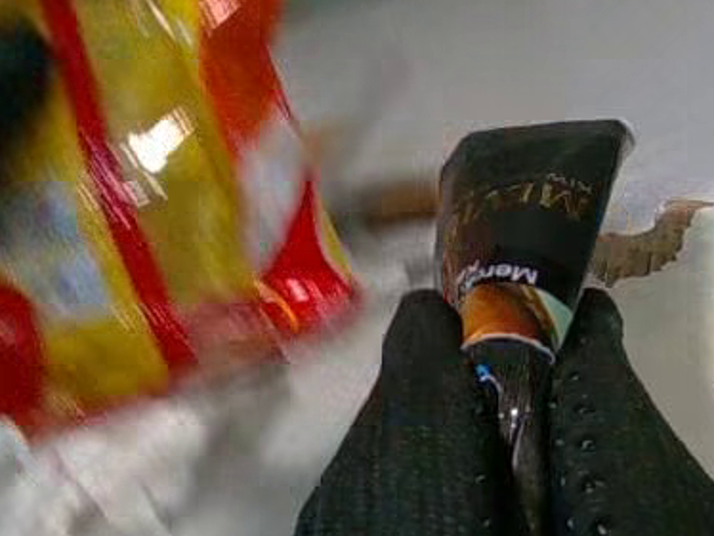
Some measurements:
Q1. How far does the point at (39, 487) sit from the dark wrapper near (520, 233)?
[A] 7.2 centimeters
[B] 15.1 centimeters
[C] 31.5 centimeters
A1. C

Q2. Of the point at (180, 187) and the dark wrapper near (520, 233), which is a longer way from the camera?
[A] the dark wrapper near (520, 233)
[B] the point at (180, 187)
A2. B

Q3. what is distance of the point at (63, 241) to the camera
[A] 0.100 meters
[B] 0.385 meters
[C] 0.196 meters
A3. C

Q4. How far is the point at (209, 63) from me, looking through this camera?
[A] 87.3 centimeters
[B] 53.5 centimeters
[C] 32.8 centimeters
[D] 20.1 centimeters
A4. D

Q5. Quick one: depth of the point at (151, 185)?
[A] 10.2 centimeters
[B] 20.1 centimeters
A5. B

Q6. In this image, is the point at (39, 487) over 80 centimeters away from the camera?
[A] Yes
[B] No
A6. B

